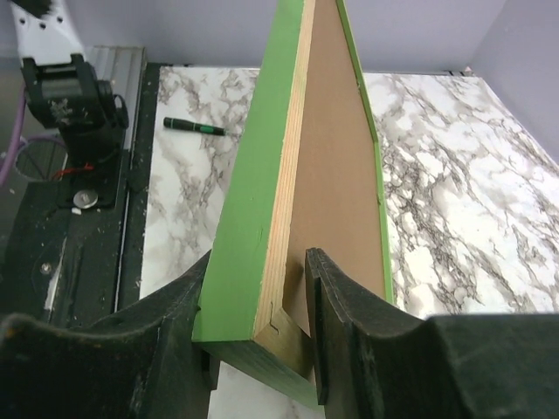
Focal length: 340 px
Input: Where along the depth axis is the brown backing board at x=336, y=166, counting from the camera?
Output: Approx. 0.220 m
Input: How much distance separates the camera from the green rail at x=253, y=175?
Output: Approx. 0.118 m
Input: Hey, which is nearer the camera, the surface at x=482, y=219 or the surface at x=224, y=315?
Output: The surface at x=224, y=315
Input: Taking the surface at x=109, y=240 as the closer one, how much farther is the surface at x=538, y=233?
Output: Approx. 0.095 m
